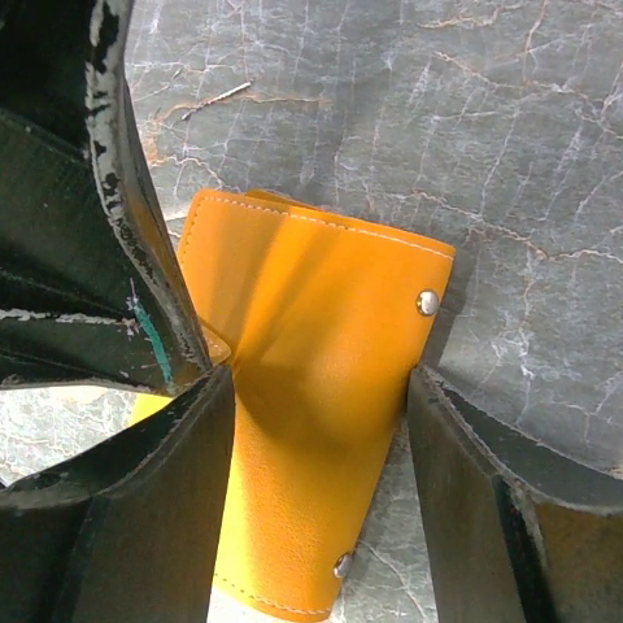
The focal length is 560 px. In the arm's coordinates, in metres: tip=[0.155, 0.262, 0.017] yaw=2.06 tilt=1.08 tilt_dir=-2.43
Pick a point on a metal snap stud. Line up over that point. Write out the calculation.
Metal snap stud: at (427, 299)
Spot straight below the gripper: (320, 376)
Gap right in the image ~ 0.029 m
Gap up in the image ~ 0.020 m
Image right, in the arm's axes = (cos(yaw), sin(yaw)) = (cos(2.06), sin(2.06)) = (-0.470, 0.883)
Image up, in the arm's axes = (-sin(yaw), cos(yaw)) = (-0.883, -0.470)
Move = gap right * image right + gap up * image up = 0.029 * (-0.470, 0.883) + 0.020 * (-0.883, -0.470) = (-0.031, 0.016) m
Target = tip + move = (0.155, 0.262) + (-0.031, 0.016) = (0.124, 0.278) m
Distance to move = sqrt((-0.031)**2 + 0.016**2) = 0.035 m
Lined up before the move (within 0.02 m)? 0.035 >= 0.02, so no
